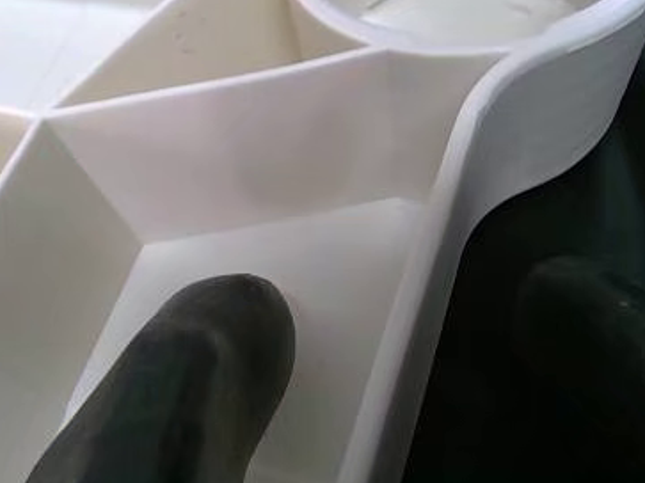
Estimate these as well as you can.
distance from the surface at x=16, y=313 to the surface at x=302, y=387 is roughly 4cm
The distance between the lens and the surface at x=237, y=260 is 13cm.
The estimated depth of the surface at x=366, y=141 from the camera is 11cm.
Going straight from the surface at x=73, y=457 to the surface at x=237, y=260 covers 7cm.
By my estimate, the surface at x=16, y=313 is 11cm from the camera.
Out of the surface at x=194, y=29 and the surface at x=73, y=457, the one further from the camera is the surface at x=194, y=29.
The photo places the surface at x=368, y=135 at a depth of 11cm.
